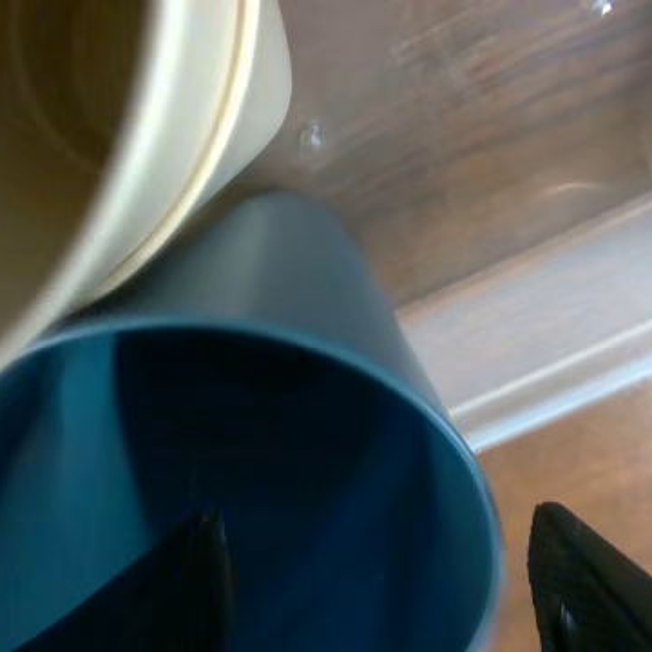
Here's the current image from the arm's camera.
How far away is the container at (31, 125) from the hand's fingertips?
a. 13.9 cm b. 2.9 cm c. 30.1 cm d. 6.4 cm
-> a
